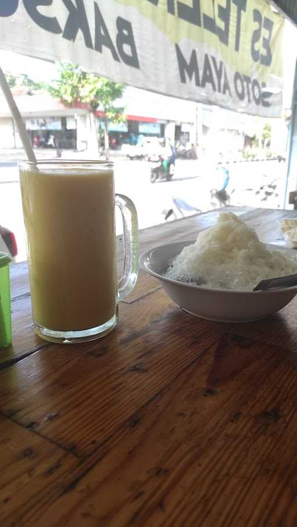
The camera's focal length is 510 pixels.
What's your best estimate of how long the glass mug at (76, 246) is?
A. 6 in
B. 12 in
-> A.
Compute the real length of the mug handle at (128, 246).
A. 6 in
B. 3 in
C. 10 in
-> B.
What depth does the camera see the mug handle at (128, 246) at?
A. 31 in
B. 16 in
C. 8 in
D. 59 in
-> B.
